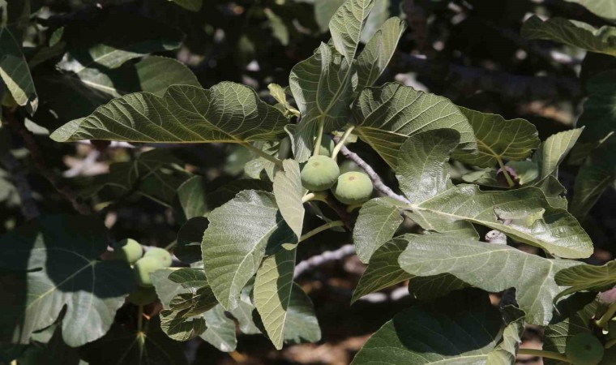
**Nearer to camera: the surface at (x=10, y=259), or the unripe fig at (x=319, y=173)?**
the unripe fig at (x=319, y=173)

**Now determine: the surface at (x=59, y=280) or the cluster of figs at (x=334, y=175), which is farther from the camera?**
the surface at (x=59, y=280)

**How far apart, point to point, are the cluster of figs at (x=334, y=175) and the surface at (x=10, y=259)?**
approx. 0.51 m

**What's the range from the camera to the surface at (x=57, y=29)?**
approx. 1.44 m

**Compute the norm of the vector from the unripe fig at (x=319, y=173) to the surface at (x=83, y=313).**
approx. 0.44 m

